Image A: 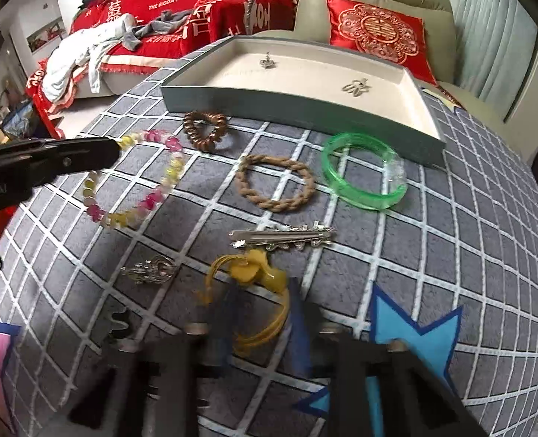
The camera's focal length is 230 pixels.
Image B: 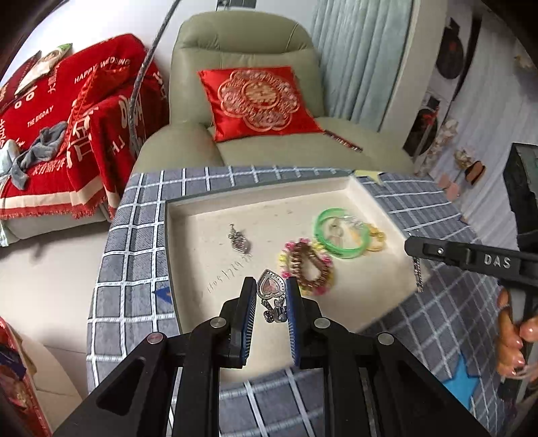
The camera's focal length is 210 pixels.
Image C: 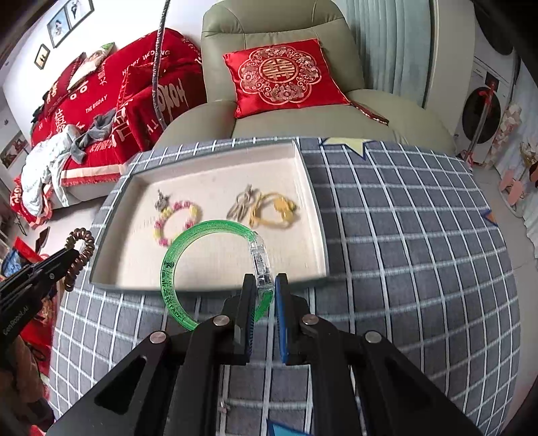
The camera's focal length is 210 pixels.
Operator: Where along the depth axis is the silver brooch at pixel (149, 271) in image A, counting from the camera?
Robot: 0.131 metres.
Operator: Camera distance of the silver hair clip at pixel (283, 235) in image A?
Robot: 0.142 metres.
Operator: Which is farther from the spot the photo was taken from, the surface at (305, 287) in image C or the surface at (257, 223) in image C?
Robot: The surface at (257, 223) in image C.
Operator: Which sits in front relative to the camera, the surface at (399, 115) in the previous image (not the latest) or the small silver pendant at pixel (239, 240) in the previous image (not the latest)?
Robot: The small silver pendant at pixel (239, 240) in the previous image (not the latest).
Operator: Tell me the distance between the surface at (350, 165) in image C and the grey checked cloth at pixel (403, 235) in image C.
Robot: 0.135 metres.
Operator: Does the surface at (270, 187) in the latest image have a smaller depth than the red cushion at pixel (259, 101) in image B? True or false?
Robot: True.
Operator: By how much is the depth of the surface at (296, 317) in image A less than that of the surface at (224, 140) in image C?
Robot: 0.283 metres.
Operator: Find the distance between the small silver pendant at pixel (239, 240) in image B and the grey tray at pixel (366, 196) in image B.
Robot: 0.209 metres.
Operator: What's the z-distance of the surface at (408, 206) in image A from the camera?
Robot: 0.160 metres.
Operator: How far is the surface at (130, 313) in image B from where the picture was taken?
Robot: 0.167 metres.
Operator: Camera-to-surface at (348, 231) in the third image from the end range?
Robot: 0.147 metres.
